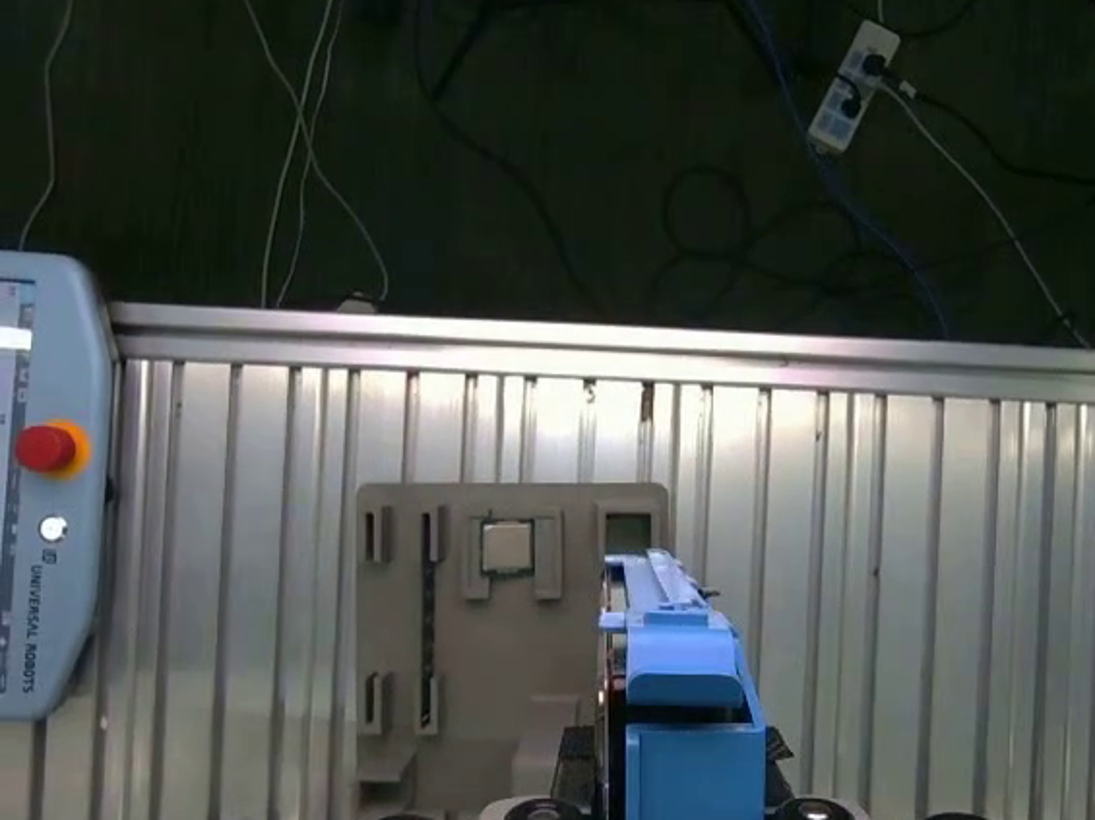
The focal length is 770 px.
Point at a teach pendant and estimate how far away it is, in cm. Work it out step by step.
Pixel: (39, 516)
Endpoints: (58, 256), (58, 704)
Size in pixels = 704 - 256 = 448 px
True size ≈ 28.5 cm
Distance from the camera = focal length × true size / size in pixels = 770 × 28.5 / 448 = 49.0 cm
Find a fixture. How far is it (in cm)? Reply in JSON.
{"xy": [508, 652], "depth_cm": 51.0}
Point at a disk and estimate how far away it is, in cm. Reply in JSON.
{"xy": [679, 766], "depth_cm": 11.3}
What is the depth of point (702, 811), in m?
0.113
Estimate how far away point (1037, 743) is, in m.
0.526
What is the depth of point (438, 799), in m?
0.508
